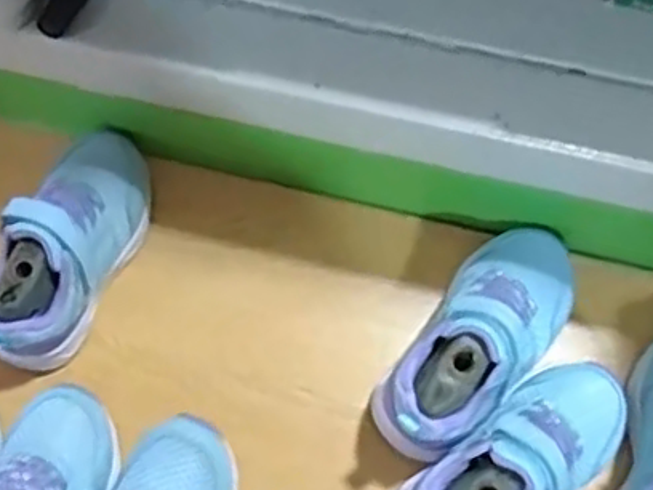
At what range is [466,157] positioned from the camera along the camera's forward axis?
49.4 cm

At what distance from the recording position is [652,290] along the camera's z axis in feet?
1.921

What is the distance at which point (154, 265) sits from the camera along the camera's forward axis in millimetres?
573

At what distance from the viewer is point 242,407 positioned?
1.808 feet

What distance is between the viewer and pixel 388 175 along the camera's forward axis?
59.3 cm

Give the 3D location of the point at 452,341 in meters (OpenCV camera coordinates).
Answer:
(0.068, 0.053, 0.493)

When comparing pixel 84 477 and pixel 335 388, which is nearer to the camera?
pixel 84 477

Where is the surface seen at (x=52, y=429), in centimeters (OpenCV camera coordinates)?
(-15.8, 10.6, 50.8)

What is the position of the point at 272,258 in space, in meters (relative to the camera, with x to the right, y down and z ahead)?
(-0.035, 0.009, 0.589)

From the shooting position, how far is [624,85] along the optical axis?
497 millimetres

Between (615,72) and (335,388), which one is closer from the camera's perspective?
(615,72)

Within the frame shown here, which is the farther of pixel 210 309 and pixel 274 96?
pixel 210 309

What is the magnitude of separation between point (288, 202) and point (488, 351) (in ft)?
0.581

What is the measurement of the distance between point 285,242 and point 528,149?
0.182 metres

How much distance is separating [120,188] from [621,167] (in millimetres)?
292

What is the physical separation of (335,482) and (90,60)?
0.283 meters

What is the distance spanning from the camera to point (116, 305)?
56.1 centimetres

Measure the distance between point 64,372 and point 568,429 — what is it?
0.978 feet

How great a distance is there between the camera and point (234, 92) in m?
0.490

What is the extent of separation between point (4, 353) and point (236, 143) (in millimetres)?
194

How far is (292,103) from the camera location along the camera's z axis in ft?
1.605
